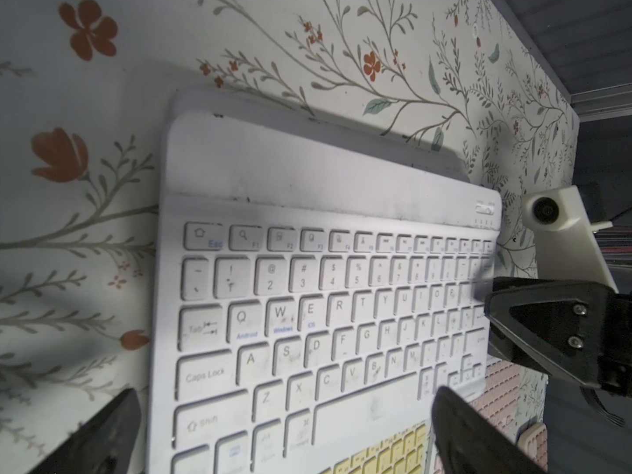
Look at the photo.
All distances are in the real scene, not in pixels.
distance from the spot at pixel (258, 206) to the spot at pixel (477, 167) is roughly 26 cm
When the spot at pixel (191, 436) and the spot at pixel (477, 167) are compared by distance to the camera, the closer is the spot at pixel (191, 436).
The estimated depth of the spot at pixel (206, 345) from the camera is 11 cm.
